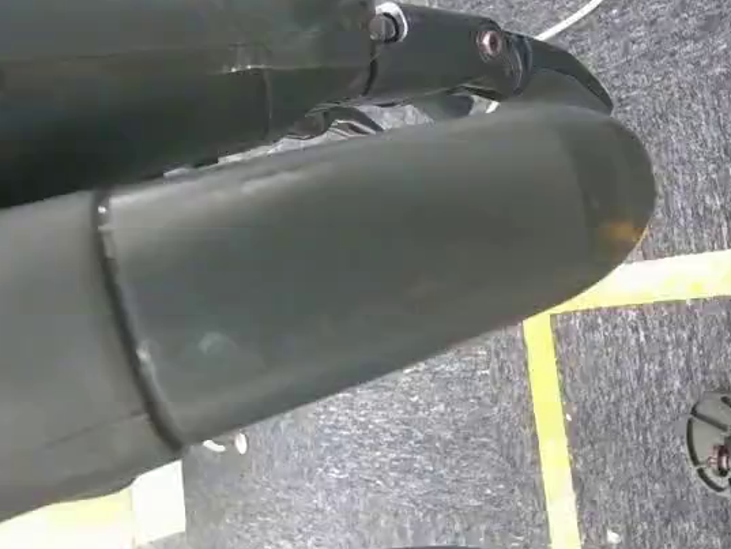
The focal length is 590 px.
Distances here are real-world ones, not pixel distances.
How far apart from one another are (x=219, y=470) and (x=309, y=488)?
426 millimetres

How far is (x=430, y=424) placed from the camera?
35.41 inches

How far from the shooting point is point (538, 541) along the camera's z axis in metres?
0.742

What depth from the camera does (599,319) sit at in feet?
2.154

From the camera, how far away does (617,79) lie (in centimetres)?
62.0

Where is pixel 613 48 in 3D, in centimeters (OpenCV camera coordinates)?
(27.9, -25.6, 62.4)

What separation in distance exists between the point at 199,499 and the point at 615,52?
1496 mm

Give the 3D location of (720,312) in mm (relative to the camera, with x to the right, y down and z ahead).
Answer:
(357, 39, 542)

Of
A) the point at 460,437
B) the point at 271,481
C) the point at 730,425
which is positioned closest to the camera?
the point at 730,425

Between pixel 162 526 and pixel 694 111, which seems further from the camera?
pixel 162 526

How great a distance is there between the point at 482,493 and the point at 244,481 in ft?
2.506

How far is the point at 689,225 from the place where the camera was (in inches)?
22.13

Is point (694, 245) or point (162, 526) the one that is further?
point (162, 526)

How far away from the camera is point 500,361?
78.4 centimetres

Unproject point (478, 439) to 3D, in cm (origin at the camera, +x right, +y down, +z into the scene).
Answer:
(16.3, 23.6, 82.0)

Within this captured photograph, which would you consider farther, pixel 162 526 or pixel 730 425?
pixel 162 526

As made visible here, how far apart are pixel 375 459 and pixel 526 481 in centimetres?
32.5

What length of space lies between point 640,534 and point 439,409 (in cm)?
33.9

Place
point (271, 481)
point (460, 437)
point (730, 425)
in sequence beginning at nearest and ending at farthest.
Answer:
point (730, 425) < point (460, 437) < point (271, 481)

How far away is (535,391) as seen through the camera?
736mm

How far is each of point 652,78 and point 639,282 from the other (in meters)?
0.222

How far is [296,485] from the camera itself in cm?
122.2

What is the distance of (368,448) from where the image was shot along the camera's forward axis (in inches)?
40.36
